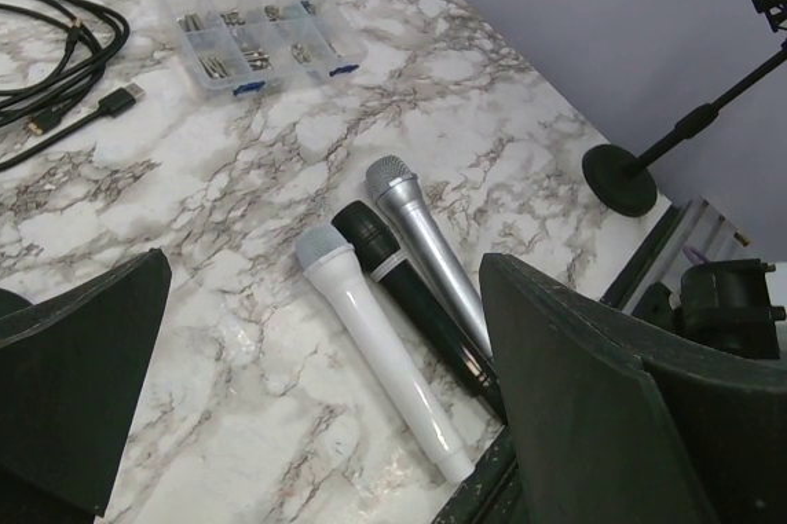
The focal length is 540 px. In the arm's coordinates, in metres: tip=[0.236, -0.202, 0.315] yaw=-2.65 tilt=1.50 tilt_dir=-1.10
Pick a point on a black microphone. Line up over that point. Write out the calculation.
Black microphone: pixel (381, 256)
Spot straight below the gripper: (195, 460)
Gap right in the picture: about 0.130 m
Gap up in the picture: about 0.168 m
Picture right, in the arm's axes = (cos(yaw), sin(yaw)) = (cos(-2.65), sin(-2.65)) = (-0.882, -0.472)
Picture up, in the arm's axes = (-sin(yaw), cos(yaw)) = (0.472, -0.882)
Move = gap right * picture right + gap up * picture up = 0.130 * (-0.882, -0.472) + 0.168 * (0.472, -0.882) = (-0.035, -0.210) m
Goal = tip + move = (0.236, -0.202) + (-0.035, -0.210) = (0.201, -0.412) m
Length of the move = sqrt((-0.035)^2 + (-0.210)^2) = 0.213 m
Lined up before the move (within 0.02 m)? 0.213 >= 0.02, so no
